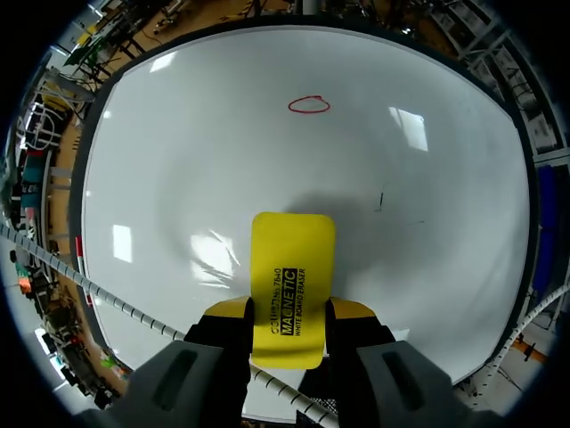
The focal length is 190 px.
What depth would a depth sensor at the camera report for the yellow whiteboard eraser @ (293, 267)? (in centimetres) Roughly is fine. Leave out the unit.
10

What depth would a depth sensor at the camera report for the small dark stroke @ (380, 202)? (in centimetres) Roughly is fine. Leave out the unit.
15

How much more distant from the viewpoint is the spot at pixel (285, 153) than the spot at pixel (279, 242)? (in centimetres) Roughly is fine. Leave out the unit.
6

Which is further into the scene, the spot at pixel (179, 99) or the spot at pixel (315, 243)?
spot at pixel (179, 99)

